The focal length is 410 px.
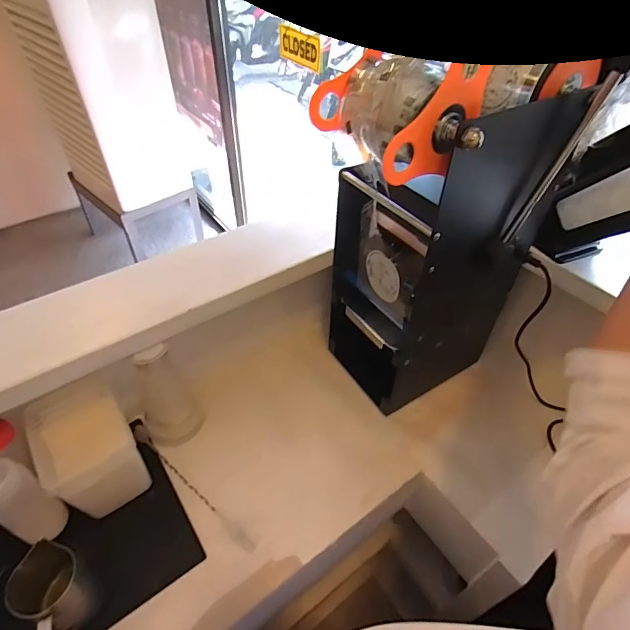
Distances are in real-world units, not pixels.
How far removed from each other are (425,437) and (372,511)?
0.599 ft

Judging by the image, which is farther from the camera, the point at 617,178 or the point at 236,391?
the point at 236,391

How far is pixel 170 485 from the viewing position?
69.9 centimetres

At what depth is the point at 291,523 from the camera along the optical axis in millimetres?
673

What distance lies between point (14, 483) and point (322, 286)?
64.0 centimetres

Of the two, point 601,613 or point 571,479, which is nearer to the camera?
point 601,613

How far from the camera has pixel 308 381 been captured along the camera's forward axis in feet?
2.836

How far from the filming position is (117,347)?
565 millimetres

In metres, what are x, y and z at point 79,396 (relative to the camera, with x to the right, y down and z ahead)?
(-0.371, 0.128, 0.643)

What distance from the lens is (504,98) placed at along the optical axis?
53.7cm

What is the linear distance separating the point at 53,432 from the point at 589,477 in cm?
67.9

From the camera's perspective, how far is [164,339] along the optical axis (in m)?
0.606

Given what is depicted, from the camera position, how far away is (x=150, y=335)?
1.927ft

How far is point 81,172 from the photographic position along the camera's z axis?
220.0 cm

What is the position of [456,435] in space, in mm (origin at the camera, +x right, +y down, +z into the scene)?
(273, 233, 790)

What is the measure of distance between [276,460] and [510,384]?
499mm

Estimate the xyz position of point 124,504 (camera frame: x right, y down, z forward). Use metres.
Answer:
(-0.311, 0.309, 0.666)

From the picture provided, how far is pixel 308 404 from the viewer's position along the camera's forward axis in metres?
0.835

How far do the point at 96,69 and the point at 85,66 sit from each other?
58mm

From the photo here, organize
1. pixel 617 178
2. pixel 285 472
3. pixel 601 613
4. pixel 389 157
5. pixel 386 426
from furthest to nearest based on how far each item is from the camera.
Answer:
pixel 386 426 → pixel 285 472 → pixel 617 178 → pixel 389 157 → pixel 601 613

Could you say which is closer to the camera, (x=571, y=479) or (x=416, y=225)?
(x=571, y=479)

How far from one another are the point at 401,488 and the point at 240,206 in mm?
1771

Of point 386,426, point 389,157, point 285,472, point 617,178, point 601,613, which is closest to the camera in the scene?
point 601,613
